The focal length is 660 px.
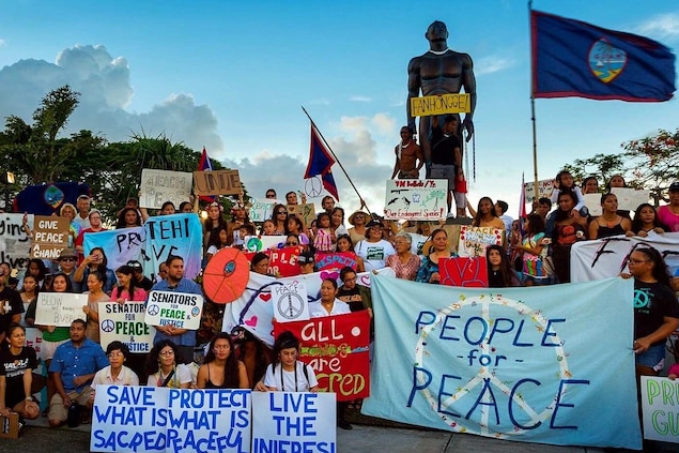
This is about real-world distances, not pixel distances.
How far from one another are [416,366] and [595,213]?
538cm

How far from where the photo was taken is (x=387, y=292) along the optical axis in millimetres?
7138

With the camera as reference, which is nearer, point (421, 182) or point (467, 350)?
point (467, 350)

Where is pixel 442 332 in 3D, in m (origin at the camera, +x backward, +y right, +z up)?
(-6.85, 1.03, -1.07)

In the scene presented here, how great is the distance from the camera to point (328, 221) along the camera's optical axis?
9.91 metres

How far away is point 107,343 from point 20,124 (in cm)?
2574

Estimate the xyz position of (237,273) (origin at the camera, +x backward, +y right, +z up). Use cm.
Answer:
(-742, -115, -53)

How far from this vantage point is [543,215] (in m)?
8.88

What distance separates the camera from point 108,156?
3626 centimetres

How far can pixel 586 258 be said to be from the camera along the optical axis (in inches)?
303

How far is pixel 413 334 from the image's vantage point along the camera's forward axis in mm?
6955

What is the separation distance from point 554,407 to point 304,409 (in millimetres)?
2397

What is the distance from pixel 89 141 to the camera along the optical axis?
32841 mm

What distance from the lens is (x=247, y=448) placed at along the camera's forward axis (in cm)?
587

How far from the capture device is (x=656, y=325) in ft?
20.9

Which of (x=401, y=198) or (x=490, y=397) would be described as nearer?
(x=490, y=397)

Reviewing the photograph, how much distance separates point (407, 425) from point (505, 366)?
1.17 metres

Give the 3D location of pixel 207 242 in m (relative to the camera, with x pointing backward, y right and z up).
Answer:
(-9.82, -1.97, -0.24)

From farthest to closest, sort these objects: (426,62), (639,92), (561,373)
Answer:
(426,62) > (639,92) > (561,373)

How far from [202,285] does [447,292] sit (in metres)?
2.90

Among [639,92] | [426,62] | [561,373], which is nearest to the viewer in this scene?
[561,373]

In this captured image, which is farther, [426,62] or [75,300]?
[426,62]

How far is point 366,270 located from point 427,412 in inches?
94.5
